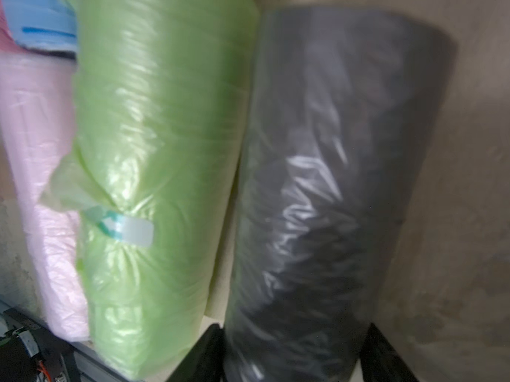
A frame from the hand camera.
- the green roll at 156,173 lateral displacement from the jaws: 41 mm to the left
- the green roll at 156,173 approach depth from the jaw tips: 7 mm
